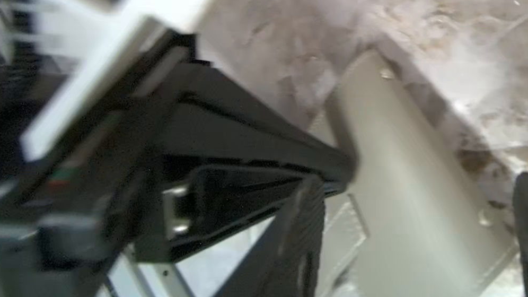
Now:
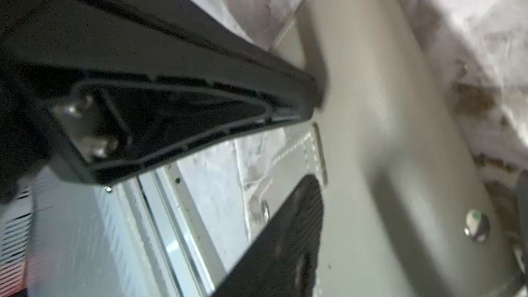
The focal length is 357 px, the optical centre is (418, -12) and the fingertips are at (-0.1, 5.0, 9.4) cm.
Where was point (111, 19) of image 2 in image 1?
[215, 117]
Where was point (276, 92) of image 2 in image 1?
[326, 169]
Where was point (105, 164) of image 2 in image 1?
[180, 241]
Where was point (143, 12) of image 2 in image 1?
[234, 110]
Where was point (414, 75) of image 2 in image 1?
[431, 145]
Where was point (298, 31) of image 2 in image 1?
[328, 118]
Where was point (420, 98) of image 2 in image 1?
[439, 162]
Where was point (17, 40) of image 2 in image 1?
[164, 137]
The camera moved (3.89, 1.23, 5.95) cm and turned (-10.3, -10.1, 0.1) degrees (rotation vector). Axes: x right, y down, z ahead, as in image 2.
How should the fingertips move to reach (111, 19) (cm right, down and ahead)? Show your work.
In image 1: (215, 117)
Lens distortion: small
Without the rotation = (215, 117) rotated by (10.3, 10.1, -0.1) degrees = (298, 41)
Parallax in x = 298 - 111 = 187 px
Pixels from centre = 298 - 418 = -120 px
Depth = (focal length · move right - pixels from centre · move ahead) / parallax = (357 · 3.89 - (-120) · 5.95) / 187 = (1388.73 - (-714)) / 187 = 2102.73 / 187 = 11.2 cm
Right of the camera = (x - centre x) · depth / focal length = (111 - 418) · 11.2 / 357 = -9.6 cm
Down from the camera = (y - centre y) · depth / focal length = (19 - (-12)) · 11.2 / 357 = 1.0 cm
From the fingertips = (right, down, depth) - fingertips = (-9.6, 1.0, 11.2) - (-0.1, 5.0, 9.4) = (-9.5, -4.0, 1.8) cm
If I closed now, would that point be between the fingertips? no
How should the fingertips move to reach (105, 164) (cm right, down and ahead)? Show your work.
In image 1: (180, 241)
Lens distortion: small
Without the rotation = (180, 241) rotated by (10.3, 10.1, -0.1) degrees = (280, 138)
Parallax in x = 280 - 105 = 175 px
Pixels from centre = 280 - 418 = -138 px
Depth = (focal length · move right - pixels from centre · move ahead) / parallax = (357 · 3.89 - (-138) · 5.95) / 175 = (1388.73 - (-821.1)) / 175 = 2209.83 / 175 = 12.6 cm
Right of the camera ≈ -11.1 cm
Down from the camera ≈ 5.8 cm
From the fingertips = (right, down, depth) - fingertips = (-11.1, 5.8, 12.6) - (-0.1, 5.0, 9.4) = (-11.0, 0.8, 3.2) cm
If I closed now, would that point be between the fingertips? no
